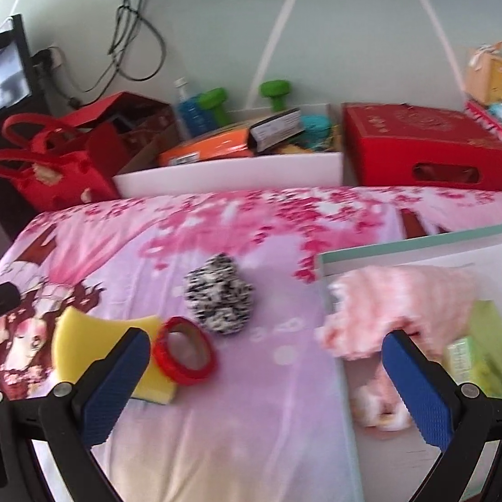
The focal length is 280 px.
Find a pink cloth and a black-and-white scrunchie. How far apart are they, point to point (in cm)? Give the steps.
Pink cloth: at (400, 300), depth ≈ 15.6 cm
Black-and-white scrunchie: at (220, 293), depth ≈ 22.6 cm
Difference in the image plane ≈ 11.9 cm
Depth difference = 22.6 - 15.6 = 7.0 cm
Total distance = √(difference in the image plane² + depth difference²) = √(11.9² + 7.0²) = 13.8 cm
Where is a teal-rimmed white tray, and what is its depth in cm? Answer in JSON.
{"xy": [440, 240], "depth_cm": 25.0}
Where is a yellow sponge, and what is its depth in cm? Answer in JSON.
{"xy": [99, 337], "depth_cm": 17.8}
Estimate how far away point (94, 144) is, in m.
0.411
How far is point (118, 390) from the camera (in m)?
0.076
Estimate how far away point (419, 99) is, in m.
0.550
